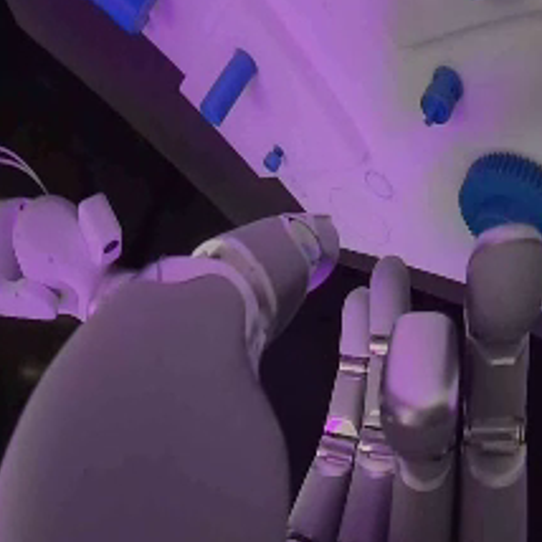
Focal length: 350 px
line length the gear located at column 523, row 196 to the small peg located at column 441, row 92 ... 0.051 metres
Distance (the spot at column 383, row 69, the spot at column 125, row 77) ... 0.388 metres
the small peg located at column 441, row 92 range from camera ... 0.125 metres
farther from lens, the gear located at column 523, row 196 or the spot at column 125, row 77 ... the spot at column 125, row 77
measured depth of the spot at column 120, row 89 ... 0.476 metres
